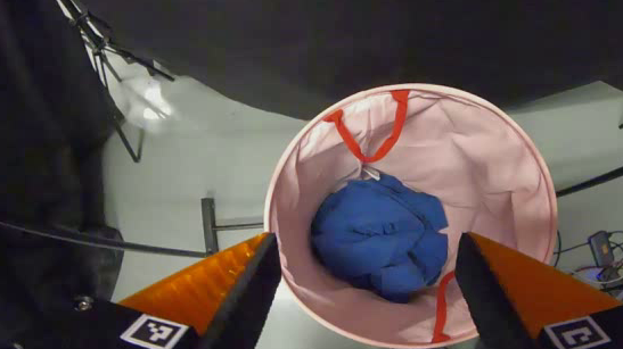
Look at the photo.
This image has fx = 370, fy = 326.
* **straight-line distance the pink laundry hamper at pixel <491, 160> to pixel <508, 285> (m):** 0.431
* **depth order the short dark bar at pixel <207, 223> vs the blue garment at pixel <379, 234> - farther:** short dark bar
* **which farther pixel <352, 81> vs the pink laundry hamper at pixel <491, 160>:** pixel <352, 81>
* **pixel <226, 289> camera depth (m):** 0.118
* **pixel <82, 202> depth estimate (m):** 0.797
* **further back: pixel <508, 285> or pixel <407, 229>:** pixel <407, 229>
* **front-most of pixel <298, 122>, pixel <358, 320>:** pixel <358, 320>
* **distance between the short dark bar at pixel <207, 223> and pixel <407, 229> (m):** 0.460
